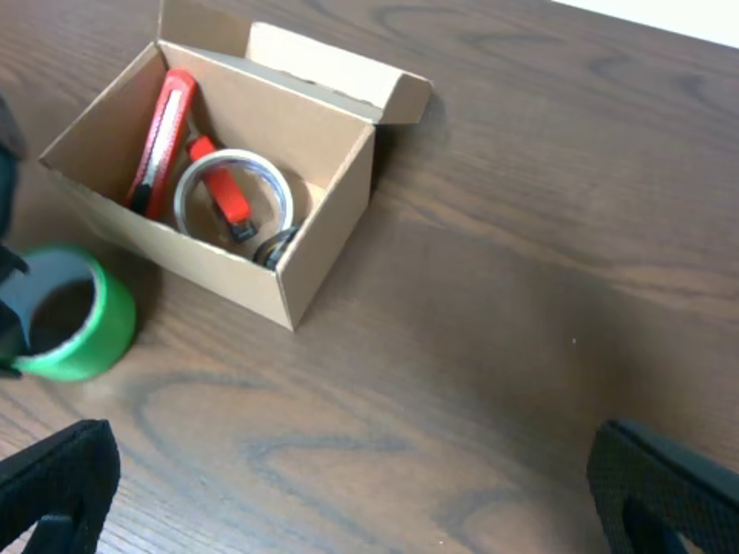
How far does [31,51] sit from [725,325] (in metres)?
0.708

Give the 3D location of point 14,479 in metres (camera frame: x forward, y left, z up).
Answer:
(0.068, 0.050, -0.029)

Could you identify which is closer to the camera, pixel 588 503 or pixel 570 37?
pixel 588 503

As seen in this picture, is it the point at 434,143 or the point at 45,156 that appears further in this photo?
the point at 434,143

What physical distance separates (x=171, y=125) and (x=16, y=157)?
0.180 meters

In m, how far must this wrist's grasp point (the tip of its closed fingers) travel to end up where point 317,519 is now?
0.266

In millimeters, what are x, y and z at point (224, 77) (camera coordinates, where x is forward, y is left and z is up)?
(388, 115, 158)

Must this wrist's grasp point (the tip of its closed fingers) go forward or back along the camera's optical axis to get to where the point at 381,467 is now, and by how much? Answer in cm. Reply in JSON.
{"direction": "forward", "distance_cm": 25.0}

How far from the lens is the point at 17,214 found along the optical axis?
419mm

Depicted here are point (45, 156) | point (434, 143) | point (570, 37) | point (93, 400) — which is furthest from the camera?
point (570, 37)

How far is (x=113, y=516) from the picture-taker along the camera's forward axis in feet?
1.055

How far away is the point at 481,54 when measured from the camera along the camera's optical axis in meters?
0.534

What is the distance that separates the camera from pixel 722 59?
0.546 metres

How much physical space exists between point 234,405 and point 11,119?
22.6cm

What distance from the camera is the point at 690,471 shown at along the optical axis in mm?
73

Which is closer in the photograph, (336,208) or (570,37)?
(336,208)

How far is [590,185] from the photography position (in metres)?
0.462

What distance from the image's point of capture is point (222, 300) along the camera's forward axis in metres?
0.394

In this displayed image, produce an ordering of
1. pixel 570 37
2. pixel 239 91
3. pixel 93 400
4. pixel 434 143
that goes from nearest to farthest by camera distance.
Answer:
pixel 93 400 < pixel 239 91 < pixel 434 143 < pixel 570 37

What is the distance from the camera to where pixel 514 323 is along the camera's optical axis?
0.397 meters

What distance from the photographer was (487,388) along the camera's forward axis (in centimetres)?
37.3

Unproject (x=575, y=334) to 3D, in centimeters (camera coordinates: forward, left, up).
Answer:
(39.5, -16.0, -4.5)

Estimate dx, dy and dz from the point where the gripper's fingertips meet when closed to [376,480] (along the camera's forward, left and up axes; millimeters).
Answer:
(246, -8, -104)

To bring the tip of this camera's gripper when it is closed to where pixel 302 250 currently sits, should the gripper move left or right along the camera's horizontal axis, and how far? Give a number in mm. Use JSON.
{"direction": "left", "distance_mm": 38}

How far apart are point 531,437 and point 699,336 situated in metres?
0.164

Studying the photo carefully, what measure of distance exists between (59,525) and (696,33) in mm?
707

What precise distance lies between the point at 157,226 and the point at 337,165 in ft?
0.525
